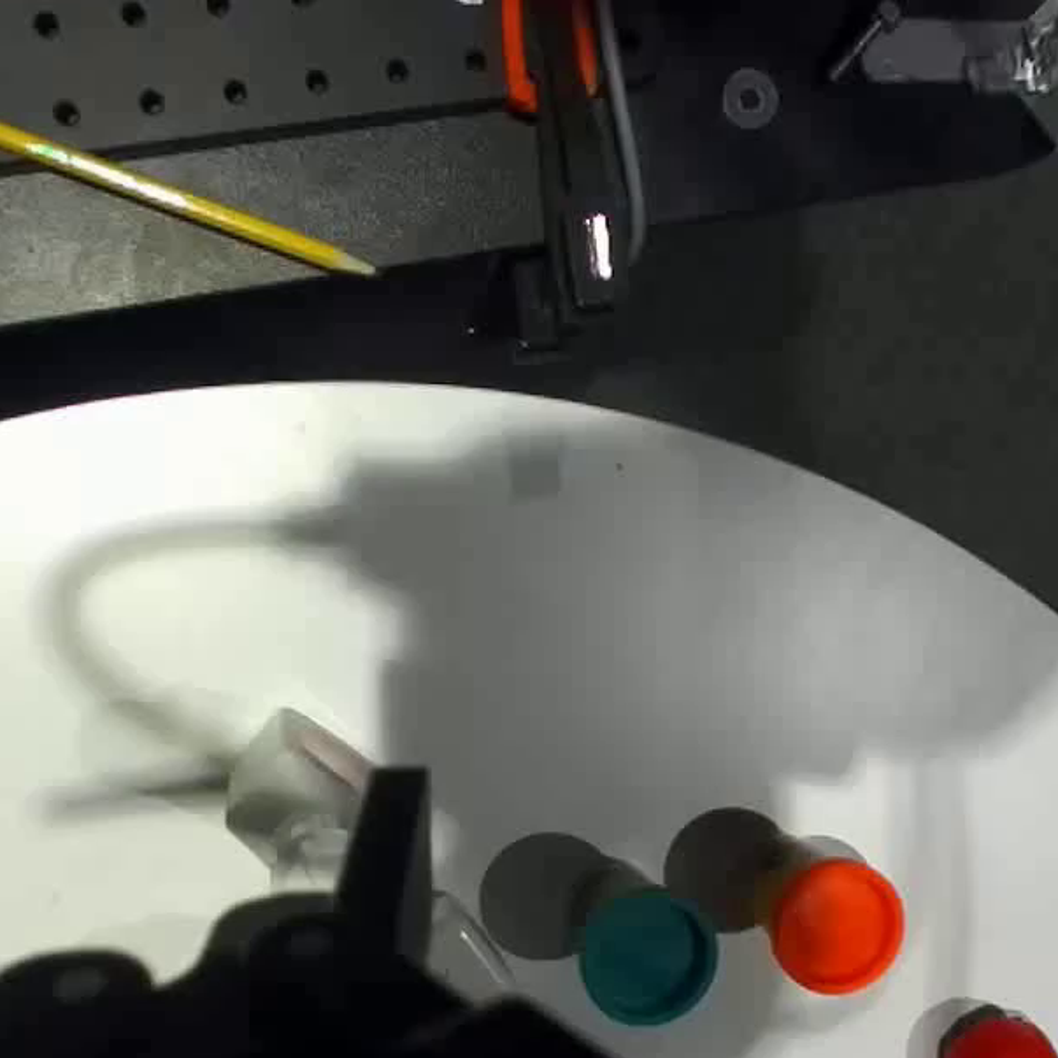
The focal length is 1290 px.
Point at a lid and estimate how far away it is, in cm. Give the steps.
Position in the image: (837, 915)
Opposite edges: (807, 986), (867, 865)
Apparent span = √((867 − 807)² + (986 − 865)²) = 135 px
Real span ≈ 4.9 cm
Distance = focal length × real span ÷ apparent span = 1290 × 4.9 ÷ 135 = 46.8 cm
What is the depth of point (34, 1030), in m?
0.101
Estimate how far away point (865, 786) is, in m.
0.521
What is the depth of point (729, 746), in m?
0.508
